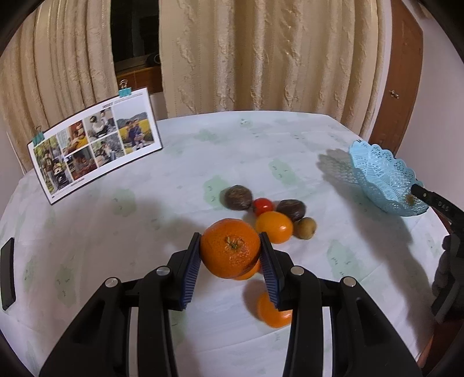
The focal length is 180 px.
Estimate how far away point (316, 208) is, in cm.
24.8
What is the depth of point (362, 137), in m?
0.88
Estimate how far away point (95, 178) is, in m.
0.29
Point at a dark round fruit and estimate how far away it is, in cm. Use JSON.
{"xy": [293, 208], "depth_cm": 21.5}
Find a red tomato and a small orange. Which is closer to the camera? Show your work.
Red tomato: pixel (261, 204), depth ≈ 22.6 cm
Small orange: pixel (276, 224), depth ≈ 19.1 cm
Comparison: 19.1 < 22.6
Closer: small orange
